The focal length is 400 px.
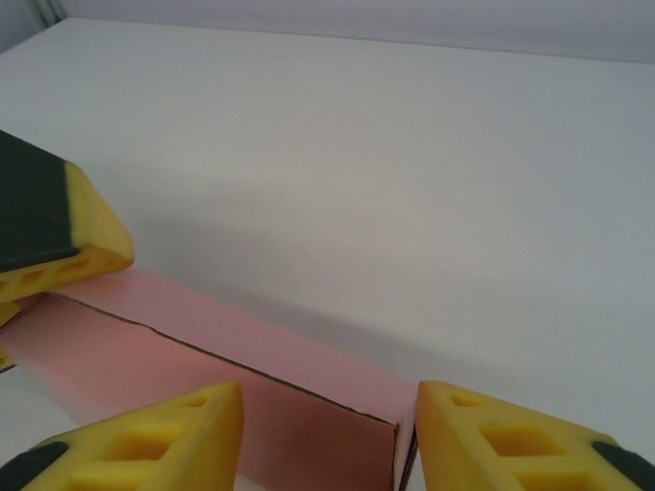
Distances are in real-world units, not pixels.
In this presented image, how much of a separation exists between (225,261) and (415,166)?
0.593 feet

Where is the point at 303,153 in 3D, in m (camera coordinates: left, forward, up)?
(0.024, 0.370, 0.084)

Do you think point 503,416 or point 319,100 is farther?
point 319,100

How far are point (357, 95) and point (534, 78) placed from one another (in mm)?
198

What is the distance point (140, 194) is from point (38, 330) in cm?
21.8

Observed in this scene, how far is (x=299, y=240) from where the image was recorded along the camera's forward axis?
30.0cm

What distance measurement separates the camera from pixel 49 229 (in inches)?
4.50

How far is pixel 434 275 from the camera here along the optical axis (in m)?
0.272

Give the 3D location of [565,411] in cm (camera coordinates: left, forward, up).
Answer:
(-12.5, 21.0, -8.9)

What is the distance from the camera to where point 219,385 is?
0.284 ft

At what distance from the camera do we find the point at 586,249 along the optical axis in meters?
0.280

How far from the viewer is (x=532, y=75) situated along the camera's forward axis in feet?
1.455

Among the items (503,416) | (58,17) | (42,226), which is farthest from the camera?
(58,17)

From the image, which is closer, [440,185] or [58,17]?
[440,185]

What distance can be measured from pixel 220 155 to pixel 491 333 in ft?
0.910

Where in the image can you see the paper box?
(257,380)

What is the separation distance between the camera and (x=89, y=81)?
493 millimetres

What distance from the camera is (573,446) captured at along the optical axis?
0.207 feet
